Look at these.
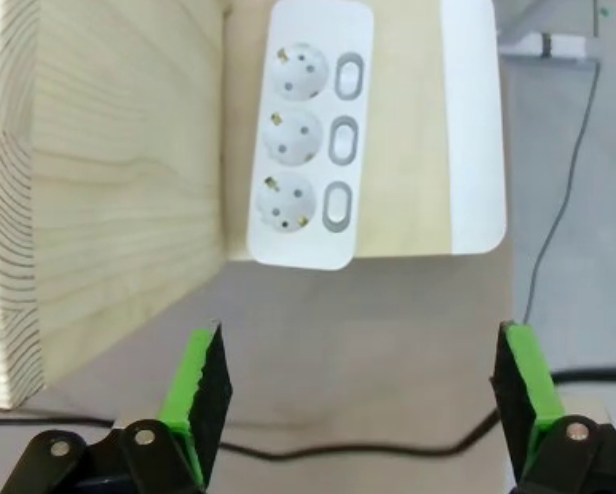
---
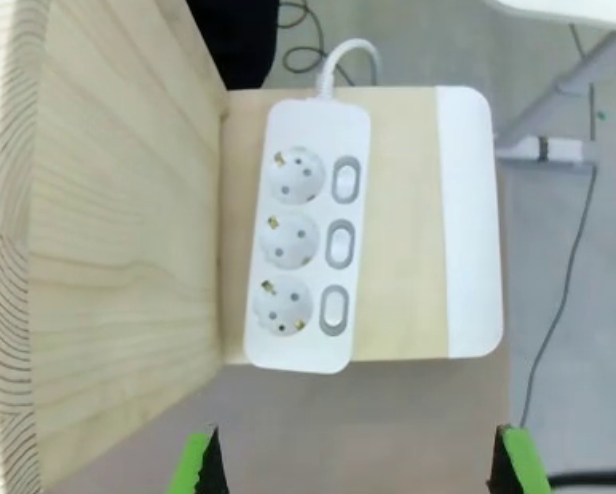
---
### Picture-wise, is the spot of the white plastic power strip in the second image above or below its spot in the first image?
below

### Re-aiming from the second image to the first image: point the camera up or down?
down

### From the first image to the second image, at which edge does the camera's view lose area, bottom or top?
bottom

